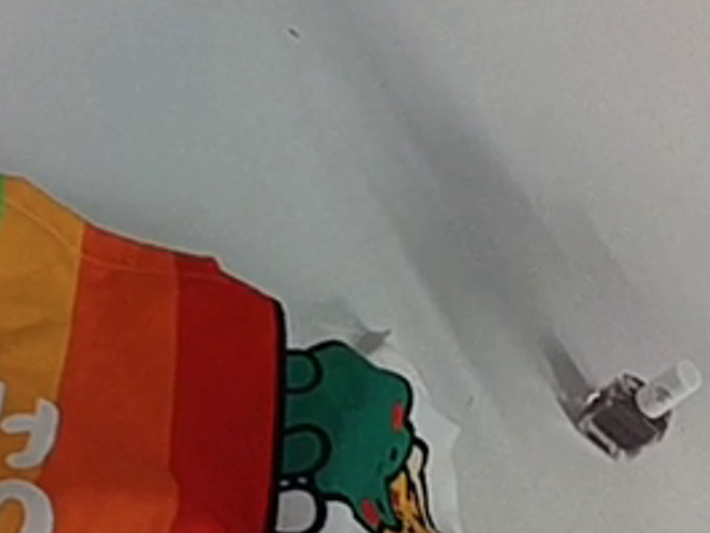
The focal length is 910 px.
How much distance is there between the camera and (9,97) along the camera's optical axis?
0.404m

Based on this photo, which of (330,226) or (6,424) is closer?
(6,424)

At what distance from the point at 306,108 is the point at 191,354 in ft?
0.655

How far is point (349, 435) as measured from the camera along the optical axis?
0.298 metres

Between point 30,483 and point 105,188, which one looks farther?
point 105,188

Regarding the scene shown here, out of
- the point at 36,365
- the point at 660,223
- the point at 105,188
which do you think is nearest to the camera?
the point at 36,365

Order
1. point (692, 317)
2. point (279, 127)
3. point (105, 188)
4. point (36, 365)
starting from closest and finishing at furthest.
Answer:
point (36, 365)
point (105, 188)
point (279, 127)
point (692, 317)

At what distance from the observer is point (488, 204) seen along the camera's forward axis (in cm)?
49.5

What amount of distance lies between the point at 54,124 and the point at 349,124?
158 millimetres

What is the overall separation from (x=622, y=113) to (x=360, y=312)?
0.927 ft

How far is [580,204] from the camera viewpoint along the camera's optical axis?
0.528 meters

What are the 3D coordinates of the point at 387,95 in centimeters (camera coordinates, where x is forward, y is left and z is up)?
(51.1, -1.8, 9.7)

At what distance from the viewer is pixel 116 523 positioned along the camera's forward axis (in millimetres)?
234

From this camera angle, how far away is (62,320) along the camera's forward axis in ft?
1.010

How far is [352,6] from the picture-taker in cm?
54.1

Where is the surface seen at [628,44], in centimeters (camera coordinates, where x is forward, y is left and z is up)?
(65.3, -20.7, 16.6)

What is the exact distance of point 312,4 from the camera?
20.75 inches

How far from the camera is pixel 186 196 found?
0.415 meters

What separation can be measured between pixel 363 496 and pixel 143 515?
8.5 cm

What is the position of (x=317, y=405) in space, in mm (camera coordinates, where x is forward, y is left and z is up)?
(305, 12, -47)

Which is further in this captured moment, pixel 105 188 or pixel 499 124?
pixel 499 124

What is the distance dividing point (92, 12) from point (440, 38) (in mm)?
219

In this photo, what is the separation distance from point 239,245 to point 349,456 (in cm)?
15.0
